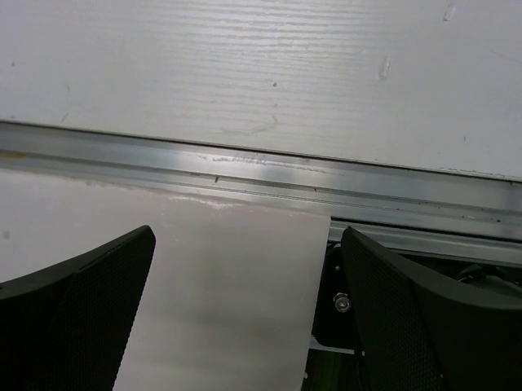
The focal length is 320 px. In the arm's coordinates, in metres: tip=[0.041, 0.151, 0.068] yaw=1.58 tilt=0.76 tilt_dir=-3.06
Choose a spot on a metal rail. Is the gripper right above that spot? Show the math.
Metal rail: at (261, 175)
Going straight down, the gripper lands at: (257, 215)
Offset right in the image ~ 0.002 m
Offset up in the image ~ 0.025 m
Image right, in the arm's axes = (cos(yaw), sin(yaw)) = (cos(1.58), sin(1.58)) = (-0.009, 1.000)
Image up, in the arm's axes = (-sin(yaw), cos(yaw)) = (-1.000, -0.009)
Move = offset right * image right + offset up * image up = 0.002 * (-0.009, 1.000) + 0.025 * (-1.000, -0.009) = (-0.025, 0.002) m
Goal = tip + move = (0.041, 0.151) + (-0.025, 0.002) = (0.016, 0.153) m
Length of the move = sqrt((-0.025)**2 + 0.002**2) = 0.025 m
Lined up (within 0.02 m)? 0.025 >= 0.02, so no
